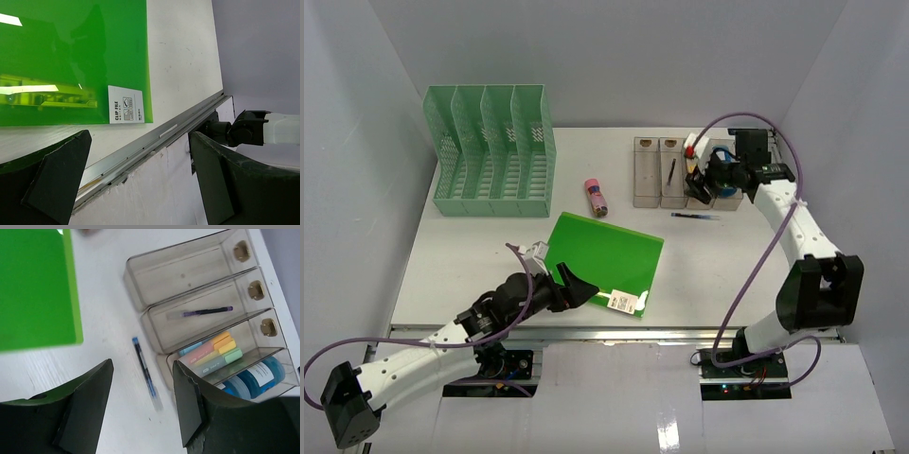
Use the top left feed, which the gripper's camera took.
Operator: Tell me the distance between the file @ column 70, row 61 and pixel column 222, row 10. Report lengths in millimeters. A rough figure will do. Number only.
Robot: 637
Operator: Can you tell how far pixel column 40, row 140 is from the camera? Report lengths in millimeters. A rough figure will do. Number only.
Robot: 191
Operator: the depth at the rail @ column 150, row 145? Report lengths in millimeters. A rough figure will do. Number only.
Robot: 347
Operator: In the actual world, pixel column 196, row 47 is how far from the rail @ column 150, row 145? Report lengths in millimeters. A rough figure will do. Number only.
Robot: 308
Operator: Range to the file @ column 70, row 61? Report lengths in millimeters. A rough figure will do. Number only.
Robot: 216
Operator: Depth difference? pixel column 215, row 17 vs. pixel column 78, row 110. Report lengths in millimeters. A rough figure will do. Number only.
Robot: 442
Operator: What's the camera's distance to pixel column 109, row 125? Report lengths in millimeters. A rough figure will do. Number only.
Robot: 262
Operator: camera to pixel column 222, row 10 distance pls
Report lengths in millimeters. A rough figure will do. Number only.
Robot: 644
